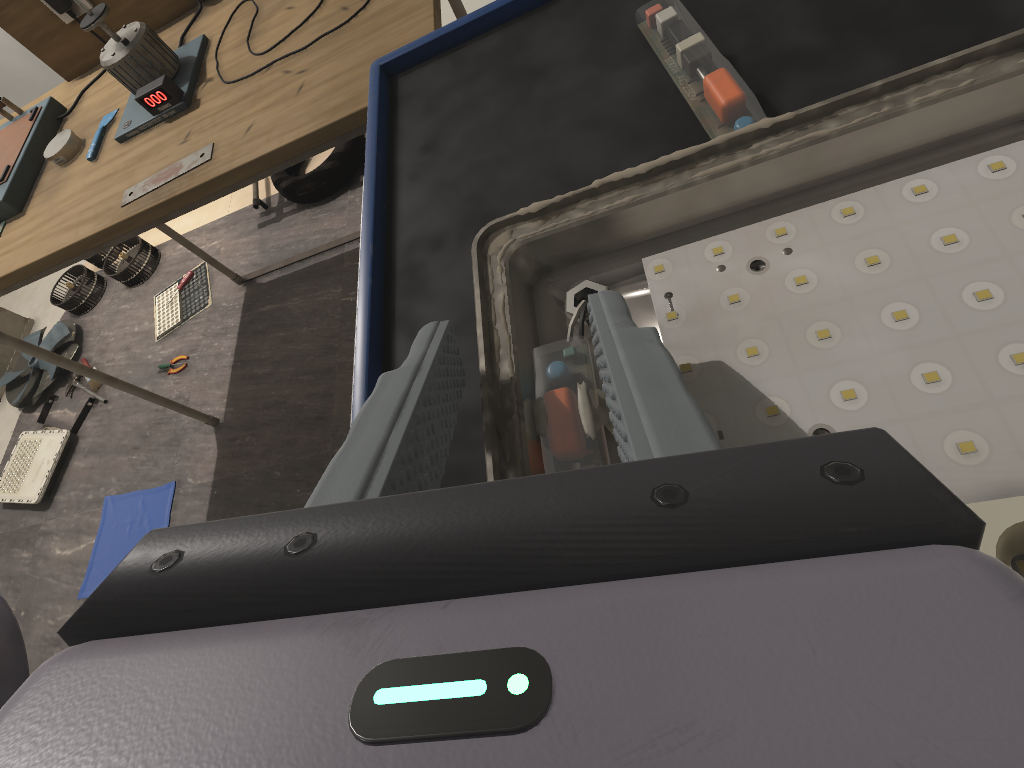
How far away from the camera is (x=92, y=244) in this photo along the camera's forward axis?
0.930 m

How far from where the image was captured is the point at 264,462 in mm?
1578

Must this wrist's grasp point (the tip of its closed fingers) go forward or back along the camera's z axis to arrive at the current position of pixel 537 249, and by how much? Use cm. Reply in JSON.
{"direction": "forward", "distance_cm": 3.0}

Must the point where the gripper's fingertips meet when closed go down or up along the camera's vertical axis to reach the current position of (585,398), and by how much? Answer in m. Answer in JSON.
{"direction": "down", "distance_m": 0.021}

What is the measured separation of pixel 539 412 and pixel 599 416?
0.067 feet

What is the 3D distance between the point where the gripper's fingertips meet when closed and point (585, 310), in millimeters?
30

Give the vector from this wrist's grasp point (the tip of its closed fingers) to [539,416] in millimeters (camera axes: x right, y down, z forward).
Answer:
(5, 27, -4)

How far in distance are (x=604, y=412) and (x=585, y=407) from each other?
1.2 cm

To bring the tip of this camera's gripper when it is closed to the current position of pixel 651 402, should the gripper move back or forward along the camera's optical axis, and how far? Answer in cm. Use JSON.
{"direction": "back", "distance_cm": 7.8}

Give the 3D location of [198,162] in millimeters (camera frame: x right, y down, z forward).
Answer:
(-510, -360, 862)

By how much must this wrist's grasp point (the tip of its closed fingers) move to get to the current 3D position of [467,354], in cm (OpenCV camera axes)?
(-2.5, 0.2, 5.7)

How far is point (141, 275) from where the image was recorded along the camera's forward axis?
2276 millimetres

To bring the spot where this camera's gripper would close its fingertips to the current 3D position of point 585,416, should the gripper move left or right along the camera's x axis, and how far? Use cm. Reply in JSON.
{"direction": "right", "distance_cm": 2.0}

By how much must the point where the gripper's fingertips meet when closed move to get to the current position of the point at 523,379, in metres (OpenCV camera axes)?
(0.000, 0.014, 0.005)

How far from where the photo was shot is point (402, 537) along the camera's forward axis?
7.1 centimetres

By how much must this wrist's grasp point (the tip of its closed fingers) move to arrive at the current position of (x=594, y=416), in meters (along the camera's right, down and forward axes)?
(0.023, 0.026, -0.011)

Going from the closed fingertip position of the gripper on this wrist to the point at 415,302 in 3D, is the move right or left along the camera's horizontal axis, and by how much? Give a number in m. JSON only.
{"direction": "left", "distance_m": 0.053}

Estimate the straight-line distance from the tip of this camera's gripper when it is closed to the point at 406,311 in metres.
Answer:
0.102

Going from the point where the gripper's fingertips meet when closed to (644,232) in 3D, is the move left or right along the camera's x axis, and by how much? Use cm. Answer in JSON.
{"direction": "right", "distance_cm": 4.8}
